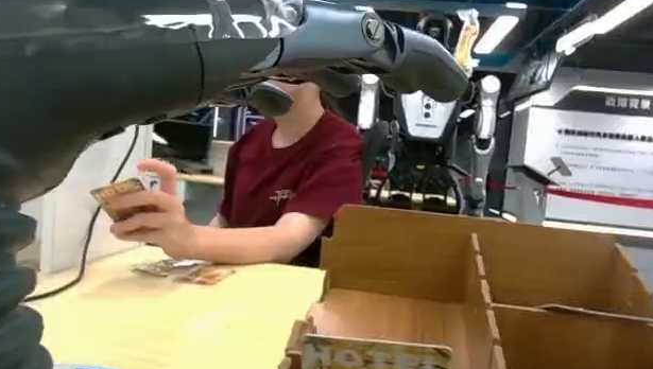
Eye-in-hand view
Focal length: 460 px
the surface at <557, 282> distance from lens = 29 centimetres
nearest to cam (the surface at <419, 223>|the surface at <74, 183>) = The surface at <419, 223>
the surface at <494, 247> depth (from camera) = 30 centimetres
distance from camera to the surface at <443, 200> = 214 centimetres
the surface at <46, 273> range from camera = 52 centimetres
camera range to the surface at <92, 180> = 57 centimetres
Euclidean the surface at <419, 223>–the surface at <443, 200> = 190 centimetres
